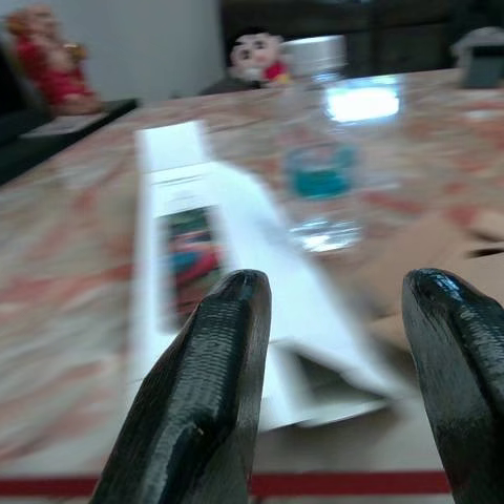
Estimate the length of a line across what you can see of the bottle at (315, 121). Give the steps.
Physical size: about 13.8 cm
Opposite edges: (306, 39), (330, 250)
Size in pixels = sqrt((330 - 306)^2 + (250 - 39)^2) = 212 px
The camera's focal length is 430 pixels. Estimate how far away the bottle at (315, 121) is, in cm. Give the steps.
Depth = focal length * physical size / size in pixels = 430 * 13.8 / 212 = 28.0 cm
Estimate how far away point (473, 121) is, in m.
0.538
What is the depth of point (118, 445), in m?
0.057
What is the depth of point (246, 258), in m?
0.250
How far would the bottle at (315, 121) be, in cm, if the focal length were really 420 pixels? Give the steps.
Depth = focal length * physical size / size in pixels = 420 * 13.8 / 212 = 27.3 cm
